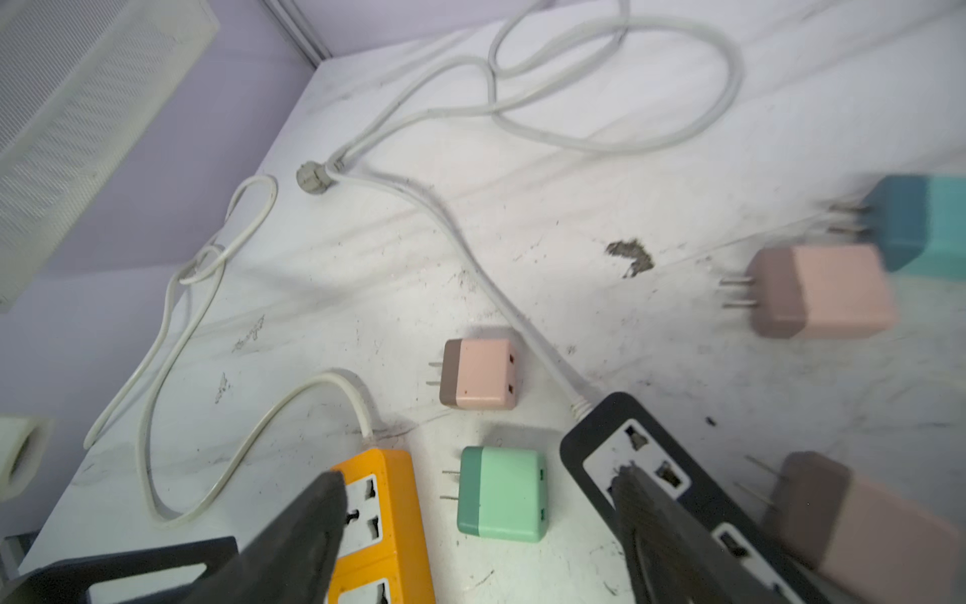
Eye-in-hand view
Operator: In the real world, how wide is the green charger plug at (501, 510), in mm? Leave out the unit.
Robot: 47
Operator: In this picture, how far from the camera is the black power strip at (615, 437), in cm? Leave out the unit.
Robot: 17
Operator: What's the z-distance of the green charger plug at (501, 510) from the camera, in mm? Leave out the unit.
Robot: 178
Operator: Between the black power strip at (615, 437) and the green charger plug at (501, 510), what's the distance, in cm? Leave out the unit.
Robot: 7
